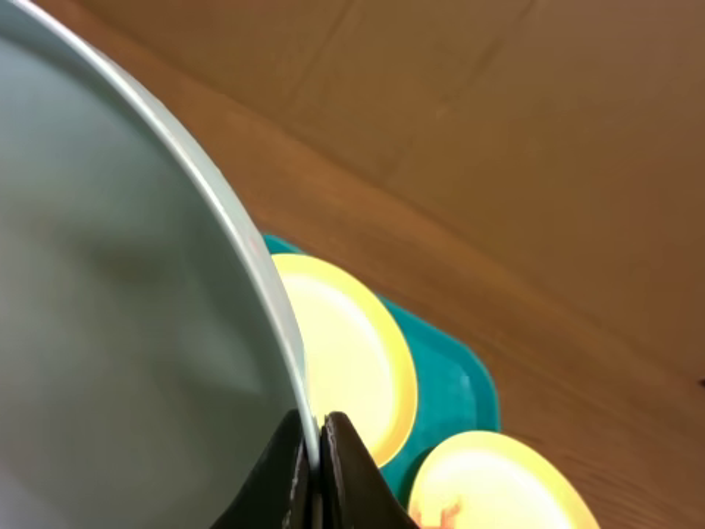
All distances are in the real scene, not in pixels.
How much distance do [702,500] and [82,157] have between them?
76.4 centimetres

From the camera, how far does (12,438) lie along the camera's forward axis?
13.6 centimetres

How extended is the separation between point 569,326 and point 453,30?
422 millimetres

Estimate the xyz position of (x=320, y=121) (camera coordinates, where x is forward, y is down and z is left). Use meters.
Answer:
(0.551, -0.166, 0.038)

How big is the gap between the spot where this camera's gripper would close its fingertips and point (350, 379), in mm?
313

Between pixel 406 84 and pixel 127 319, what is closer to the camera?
pixel 127 319

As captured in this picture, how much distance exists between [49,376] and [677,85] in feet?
1.941

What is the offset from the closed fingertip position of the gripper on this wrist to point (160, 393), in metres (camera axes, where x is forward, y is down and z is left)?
(0.028, 0.000, 0.043)

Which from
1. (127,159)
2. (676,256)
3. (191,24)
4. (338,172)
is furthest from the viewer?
(676,256)

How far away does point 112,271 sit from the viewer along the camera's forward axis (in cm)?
11.6

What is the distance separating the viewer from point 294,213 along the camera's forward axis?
0.484m

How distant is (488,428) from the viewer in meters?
0.453

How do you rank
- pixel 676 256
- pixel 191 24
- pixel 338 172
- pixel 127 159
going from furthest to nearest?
1. pixel 676 256
2. pixel 338 172
3. pixel 191 24
4. pixel 127 159

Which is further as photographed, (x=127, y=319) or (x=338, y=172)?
(x=338, y=172)

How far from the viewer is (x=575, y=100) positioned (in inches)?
20.33

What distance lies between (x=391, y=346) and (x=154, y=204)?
0.352m

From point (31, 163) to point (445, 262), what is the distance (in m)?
0.518

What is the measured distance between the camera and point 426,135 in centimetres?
55.5

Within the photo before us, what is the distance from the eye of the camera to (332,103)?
0.535 metres

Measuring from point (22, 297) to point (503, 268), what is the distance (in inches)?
24.10

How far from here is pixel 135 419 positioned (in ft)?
0.417

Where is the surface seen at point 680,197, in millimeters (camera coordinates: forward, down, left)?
(585, -78, -382)

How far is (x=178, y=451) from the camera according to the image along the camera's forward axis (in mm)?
126

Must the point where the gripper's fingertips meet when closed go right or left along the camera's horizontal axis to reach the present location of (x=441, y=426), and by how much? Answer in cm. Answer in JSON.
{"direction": "right", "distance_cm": 8.6}

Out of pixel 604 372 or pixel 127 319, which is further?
pixel 604 372

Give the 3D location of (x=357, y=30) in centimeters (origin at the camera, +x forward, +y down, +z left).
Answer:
(48.1, -23.7, -0.4)

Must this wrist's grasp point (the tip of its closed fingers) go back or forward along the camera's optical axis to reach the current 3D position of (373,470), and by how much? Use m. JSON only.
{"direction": "back", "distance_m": 0.026}
